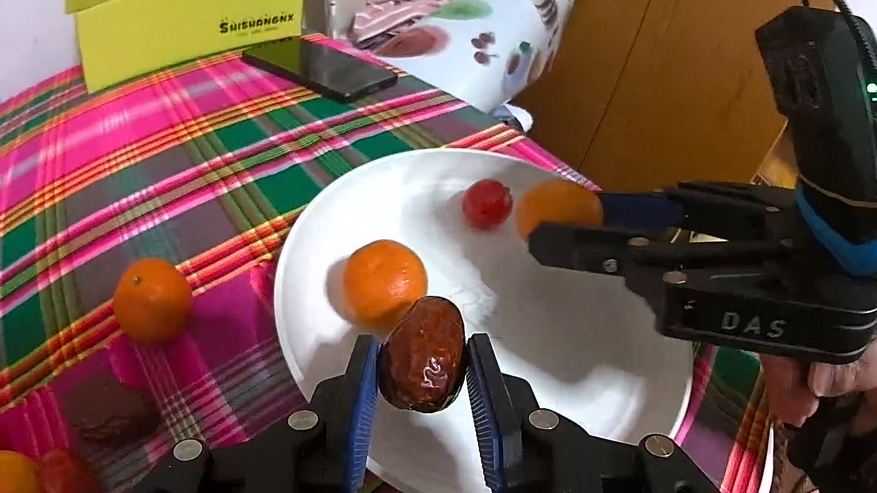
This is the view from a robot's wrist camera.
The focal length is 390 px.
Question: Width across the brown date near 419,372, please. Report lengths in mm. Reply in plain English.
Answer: The span of the brown date near 419,372 from edge to edge is 25 millimetres.

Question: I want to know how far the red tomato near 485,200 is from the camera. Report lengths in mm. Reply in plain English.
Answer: In camera coordinates, the red tomato near 485,200 has a depth of 204 millimetres.

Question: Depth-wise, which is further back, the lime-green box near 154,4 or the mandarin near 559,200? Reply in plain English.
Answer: Ranking the lime-green box near 154,4 and the mandarin near 559,200 by depth, the farther comes out as the lime-green box.

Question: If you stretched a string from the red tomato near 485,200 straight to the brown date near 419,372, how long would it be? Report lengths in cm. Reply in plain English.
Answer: Straight-line distance, the red tomato near 485,200 to the brown date near 419,372: 12.1 centimetres.

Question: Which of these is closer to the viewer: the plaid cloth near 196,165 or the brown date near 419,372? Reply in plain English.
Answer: Of the brown date near 419,372 and the plaid cloth near 196,165, the one nearer the lens is the brown date.

